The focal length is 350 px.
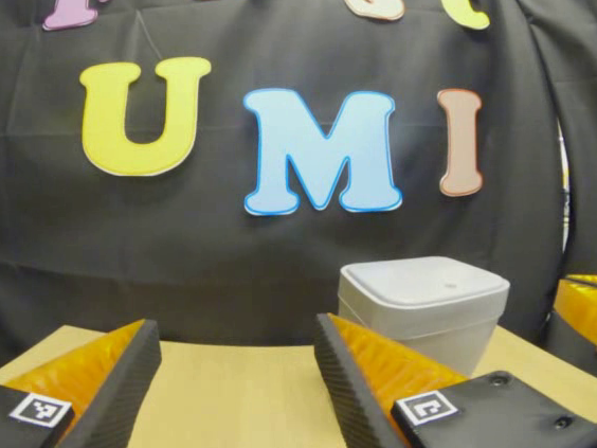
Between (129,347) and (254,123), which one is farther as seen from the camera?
(254,123)

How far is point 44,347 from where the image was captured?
605 millimetres

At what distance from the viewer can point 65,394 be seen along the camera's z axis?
7.2 centimetres

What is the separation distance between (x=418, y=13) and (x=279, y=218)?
2.477 ft

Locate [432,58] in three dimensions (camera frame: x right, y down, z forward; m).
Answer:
(0.378, -0.467, 0.746)

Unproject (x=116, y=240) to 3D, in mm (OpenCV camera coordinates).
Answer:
(-422, 56, 715)

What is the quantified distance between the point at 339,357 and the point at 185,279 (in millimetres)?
707

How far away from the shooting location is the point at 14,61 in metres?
0.58

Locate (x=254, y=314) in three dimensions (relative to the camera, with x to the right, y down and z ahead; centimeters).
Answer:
(-10.1, 25.7, 81.4)

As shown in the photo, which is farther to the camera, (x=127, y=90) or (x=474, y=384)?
(x=127, y=90)

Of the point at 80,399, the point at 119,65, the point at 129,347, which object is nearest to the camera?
the point at 80,399

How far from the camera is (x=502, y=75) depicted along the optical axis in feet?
2.41

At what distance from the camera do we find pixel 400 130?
0.77 meters

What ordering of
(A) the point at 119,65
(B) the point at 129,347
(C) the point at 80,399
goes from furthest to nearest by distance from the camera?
(A) the point at 119,65
(B) the point at 129,347
(C) the point at 80,399

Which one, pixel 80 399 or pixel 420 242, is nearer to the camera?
pixel 80 399

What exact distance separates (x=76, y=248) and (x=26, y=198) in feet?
0.67

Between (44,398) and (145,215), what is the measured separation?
0.72 meters

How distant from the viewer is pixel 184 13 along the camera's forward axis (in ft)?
2.15

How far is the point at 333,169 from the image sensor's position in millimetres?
754

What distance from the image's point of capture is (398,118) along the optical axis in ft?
2.48

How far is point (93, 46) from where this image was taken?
0.63 meters

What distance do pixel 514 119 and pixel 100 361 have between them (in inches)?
39.92

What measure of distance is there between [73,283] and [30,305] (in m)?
0.19
